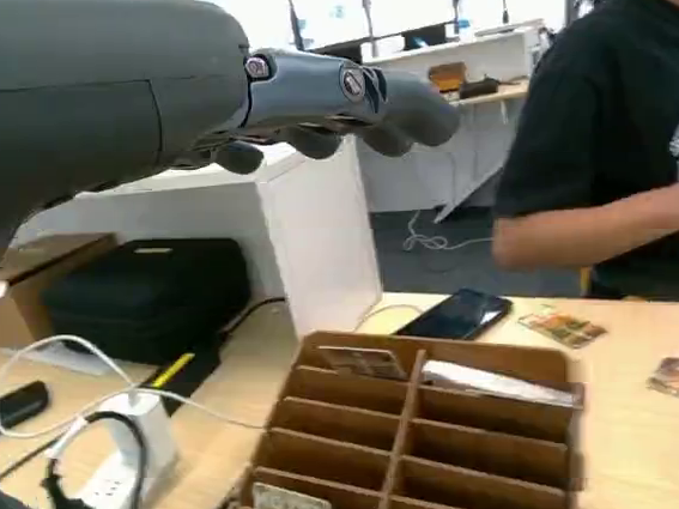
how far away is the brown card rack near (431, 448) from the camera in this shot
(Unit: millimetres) The brown card rack near (431, 448) sits about 312 millimetres away.
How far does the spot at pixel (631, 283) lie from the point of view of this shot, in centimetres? It's about 68.6 centimetres away.
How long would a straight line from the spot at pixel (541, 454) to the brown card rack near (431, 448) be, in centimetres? Around 6.3 centimetres.
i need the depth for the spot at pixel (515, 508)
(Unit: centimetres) That's 27.6 centimetres.
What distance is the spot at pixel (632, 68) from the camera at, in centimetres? It's roughly 63.8 centimetres from the lens.
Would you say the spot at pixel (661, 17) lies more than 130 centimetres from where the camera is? No.
